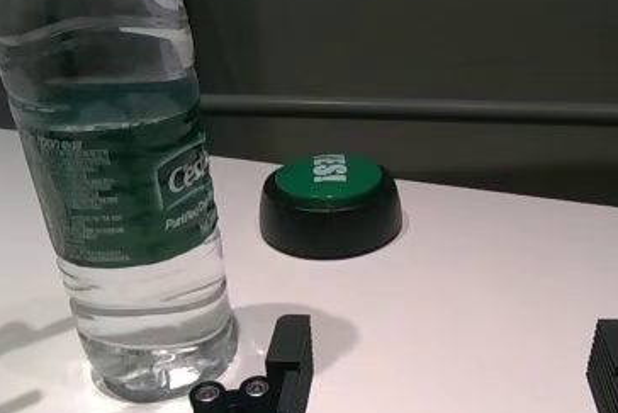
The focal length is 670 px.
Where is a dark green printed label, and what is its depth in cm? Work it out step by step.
Location: (126, 199)
Edges: (40, 199), (211, 184)
Span in pixels = √((211 − 40)² + (199 − 184)²) = 172 px
True span ≈ 5.8 cm
Depth = focal length × true span / span in pixels = 670 × 5.8 / 172 = 22.6 cm
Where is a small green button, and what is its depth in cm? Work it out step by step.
Location: (330, 179)
Edges: (275, 181), (379, 181)
Span in pixels = 379 − 275 = 104 px
True span ≈ 6.0 cm
Depth = focal length × true span / span in pixels = 670 × 6.0 / 104 = 38.7 cm
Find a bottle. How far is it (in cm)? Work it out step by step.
Location: (89, 24)
Edges: (21, 134), (198, 90)
Span in pixels = √((198 − 21)² + (134 − 90)²) = 182 px
True span ≈ 5.8 cm
Depth = focal length × true span / span in pixels = 670 × 5.8 / 182 = 21.4 cm
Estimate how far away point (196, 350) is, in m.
0.28
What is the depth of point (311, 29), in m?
0.89
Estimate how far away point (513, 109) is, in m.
0.72
